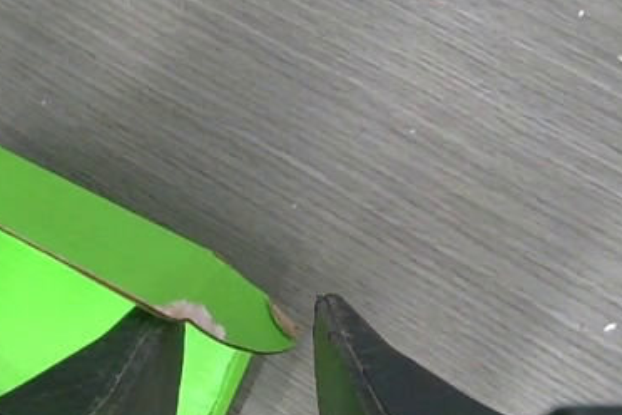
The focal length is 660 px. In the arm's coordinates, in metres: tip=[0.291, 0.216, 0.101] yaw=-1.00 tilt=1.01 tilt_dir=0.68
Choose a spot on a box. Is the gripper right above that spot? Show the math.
Box: pixel (24, 265)
Where the gripper would land: (246, 302)
Offset right in the image ≈ -0.101 m
Offset up in the image ≈ 0.014 m
Image right, in the arm's axes = (cos(yaw), sin(yaw)) = (cos(-1.00), sin(-1.00)) = (0.540, -0.841)
Image up, in the arm's axes = (-sin(yaw), cos(yaw)) = (0.841, 0.540)
Move = offset right × image right + offset up × image up = -0.101 × (0.540, -0.841) + 0.014 × (0.841, 0.540) = (-0.043, 0.093) m
New position = tip + move = (0.291, 0.216) + (-0.043, 0.093) = (0.248, 0.309) m
Length of the move = √((-0.043)² + 0.093²) = 0.102 m
Lined up (within 0.02 m)? 0.102 ≥ 0.02, so no
